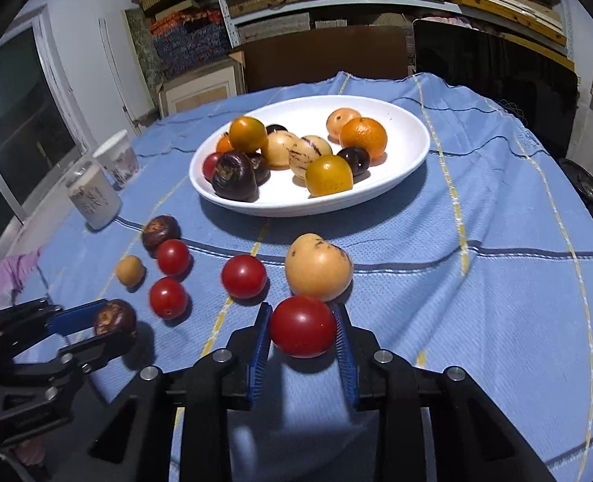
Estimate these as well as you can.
Question: Looking at this photo, what's the depth of the point at (241, 143)? Tell me briefly.
Answer: Estimated at 22.2 cm.

Question: Tell me the distance between the point at (241, 143) and the point at (499, 145). Tell me briefly.
Answer: Roughly 28.7 cm.

Question: The point at (171, 313) — depth? Tell me briefly.
Answer: Close to 15.1 cm.

Question: Is the point at (281, 148) in front of the point at (407, 198), as seen from the camera?
Answer: No.

